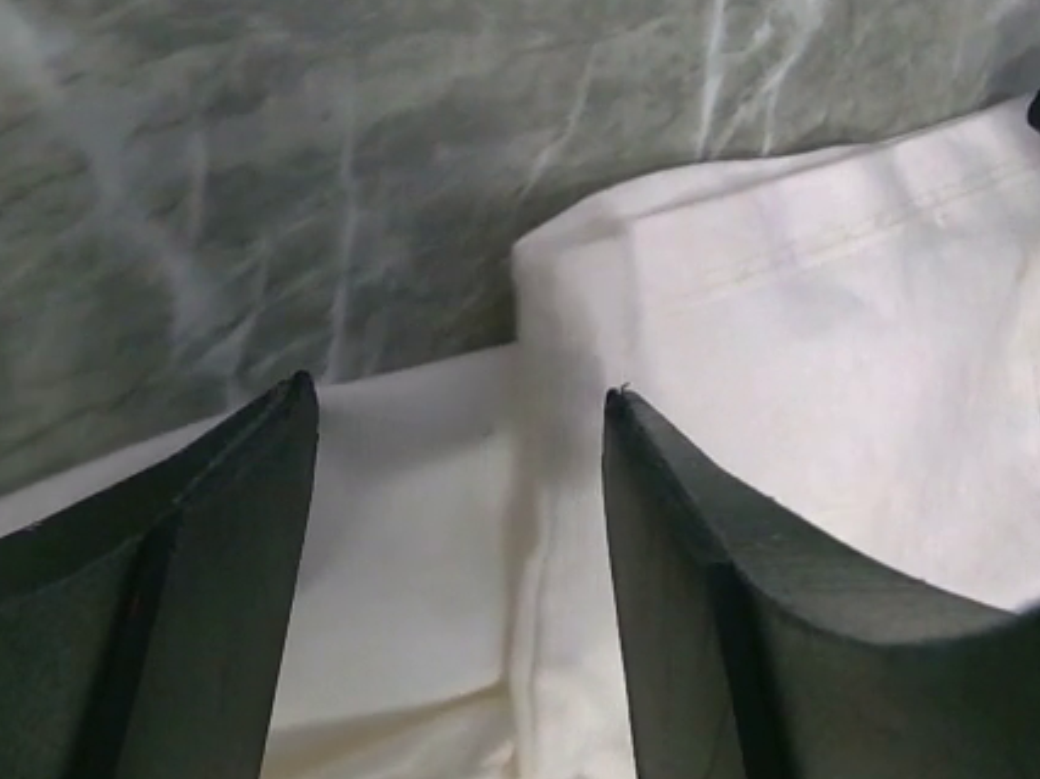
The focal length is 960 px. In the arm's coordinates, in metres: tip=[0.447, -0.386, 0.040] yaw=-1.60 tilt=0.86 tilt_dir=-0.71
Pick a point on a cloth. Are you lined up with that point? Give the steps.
Cloth: pixel (902, 334)
Going straight down, the gripper lands at: (399, 374)
Error right in the picture ≈ 0.118 m
Error up in the picture ≈ -0.008 m (measured parallel to the ground, though from here the point appears above the landing spot)
Picture right, in the arm's axes = (cos(yaw), sin(yaw)) = (cos(-1.60), sin(-1.60)) = (-0.029, -1.000)
Picture up, in the arm's axes = (-sin(yaw), cos(yaw)) = (1.000, -0.029)
Move = error right × picture right + error up × picture up = 0.118 × (-0.029, -1.000) + (-0.008) × (1.000, -0.029) = (-0.011, -0.118) m
New position = tip + move = (0.447, -0.386) + (-0.011, -0.118) = (0.436, -0.504) m
Length of the move = √((-0.011)² + (-0.118)²) = 0.119 m
Lined up (within 0.02 m)? 0.119 ≥ 0.02, so no
